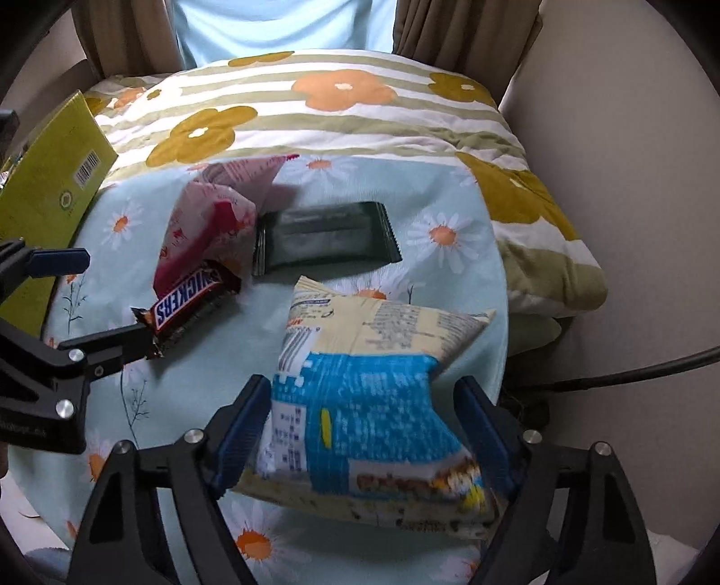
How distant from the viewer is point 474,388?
94 millimetres

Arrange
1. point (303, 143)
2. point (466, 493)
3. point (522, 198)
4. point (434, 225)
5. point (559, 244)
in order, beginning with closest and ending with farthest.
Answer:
point (466, 493) < point (434, 225) < point (559, 244) < point (522, 198) < point (303, 143)

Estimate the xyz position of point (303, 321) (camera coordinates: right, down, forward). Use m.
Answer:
(-0.023, 0.006, 0.110)

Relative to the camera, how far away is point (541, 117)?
0.58 meters

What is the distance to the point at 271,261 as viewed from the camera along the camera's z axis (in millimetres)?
166

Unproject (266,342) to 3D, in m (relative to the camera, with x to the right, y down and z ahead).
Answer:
(-0.055, 0.020, 0.154)

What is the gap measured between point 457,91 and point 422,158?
18.97 inches

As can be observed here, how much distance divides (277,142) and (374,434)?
0.59 meters

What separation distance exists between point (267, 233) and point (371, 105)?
59.5 centimetres

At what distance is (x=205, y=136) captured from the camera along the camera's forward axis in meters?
0.49

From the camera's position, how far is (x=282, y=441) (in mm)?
80

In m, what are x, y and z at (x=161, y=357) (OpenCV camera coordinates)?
(-0.125, 0.031, 0.140)

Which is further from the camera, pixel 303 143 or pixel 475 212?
pixel 303 143

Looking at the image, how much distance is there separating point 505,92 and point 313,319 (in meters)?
1.26

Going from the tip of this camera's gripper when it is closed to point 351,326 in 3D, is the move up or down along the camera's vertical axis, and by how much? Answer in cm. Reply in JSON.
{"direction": "up", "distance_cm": 3.0}

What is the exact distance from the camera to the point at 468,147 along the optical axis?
0.51 meters

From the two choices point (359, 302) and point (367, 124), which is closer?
point (359, 302)

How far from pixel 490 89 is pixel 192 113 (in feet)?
3.56

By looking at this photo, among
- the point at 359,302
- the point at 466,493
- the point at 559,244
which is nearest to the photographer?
the point at 466,493

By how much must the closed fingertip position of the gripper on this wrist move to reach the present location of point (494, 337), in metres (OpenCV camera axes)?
(0.079, -0.018, 0.022)

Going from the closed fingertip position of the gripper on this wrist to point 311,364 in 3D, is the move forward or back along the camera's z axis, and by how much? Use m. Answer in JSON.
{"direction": "back", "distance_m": 0.040}

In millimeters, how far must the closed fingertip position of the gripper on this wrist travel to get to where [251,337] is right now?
72

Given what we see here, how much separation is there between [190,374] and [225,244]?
0.09m

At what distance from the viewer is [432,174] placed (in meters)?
0.22

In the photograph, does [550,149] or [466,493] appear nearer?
[466,493]

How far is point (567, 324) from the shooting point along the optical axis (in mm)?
523

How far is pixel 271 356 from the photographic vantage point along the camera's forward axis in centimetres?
15.1
